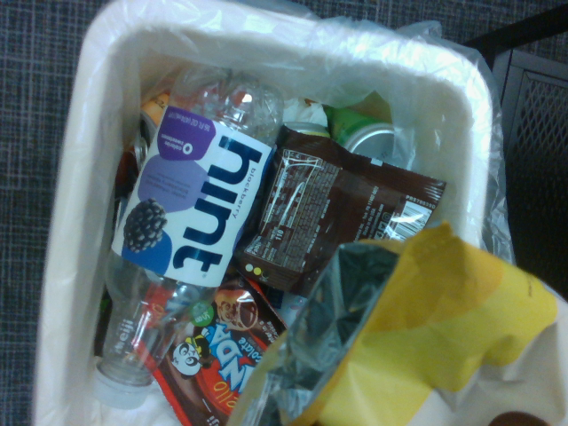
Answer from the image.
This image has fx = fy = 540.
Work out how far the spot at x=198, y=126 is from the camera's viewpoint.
28.3 cm.
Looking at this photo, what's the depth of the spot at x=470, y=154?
29.7 cm.
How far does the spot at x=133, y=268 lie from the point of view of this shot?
29.5 cm.
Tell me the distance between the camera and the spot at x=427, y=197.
31.3 cm.
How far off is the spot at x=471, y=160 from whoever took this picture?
29.7 cm.
